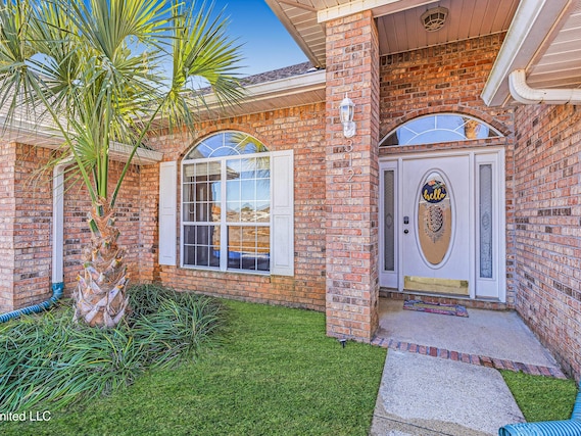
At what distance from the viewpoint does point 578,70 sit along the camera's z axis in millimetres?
2263

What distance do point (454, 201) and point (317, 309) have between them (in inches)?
106

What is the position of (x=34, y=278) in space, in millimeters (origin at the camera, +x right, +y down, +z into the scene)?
(-3901, 916, 4567)

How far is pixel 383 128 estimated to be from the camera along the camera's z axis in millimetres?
4771

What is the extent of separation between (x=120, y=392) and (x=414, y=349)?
272 cm

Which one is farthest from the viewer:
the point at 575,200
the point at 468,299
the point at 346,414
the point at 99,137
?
the point at 468,299

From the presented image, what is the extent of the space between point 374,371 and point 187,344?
6.16 ft

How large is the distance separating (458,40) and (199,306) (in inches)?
206

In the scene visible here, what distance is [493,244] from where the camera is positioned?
443 cm

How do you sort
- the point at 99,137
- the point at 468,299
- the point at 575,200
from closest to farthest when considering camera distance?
the point at 575,200, the point at 99,137, the point at 468,299

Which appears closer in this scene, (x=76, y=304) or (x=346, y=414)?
(x=346, y=414)

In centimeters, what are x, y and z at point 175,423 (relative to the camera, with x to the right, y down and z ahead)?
(-79, 141, 207)

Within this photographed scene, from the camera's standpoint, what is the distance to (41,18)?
8.70ft

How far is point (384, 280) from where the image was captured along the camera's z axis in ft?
16.4

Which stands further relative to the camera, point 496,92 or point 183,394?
point 496,92

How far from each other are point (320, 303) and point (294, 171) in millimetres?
2131

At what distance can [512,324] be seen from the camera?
12.4 ft

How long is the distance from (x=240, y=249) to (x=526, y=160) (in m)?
4.34

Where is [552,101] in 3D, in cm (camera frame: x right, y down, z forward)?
(203, -90, 236)

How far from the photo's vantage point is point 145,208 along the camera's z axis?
6126 mm

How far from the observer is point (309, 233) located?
4.79 metres

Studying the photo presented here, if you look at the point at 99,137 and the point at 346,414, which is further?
the point at 99,137

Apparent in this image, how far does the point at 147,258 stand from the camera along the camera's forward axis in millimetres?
6103
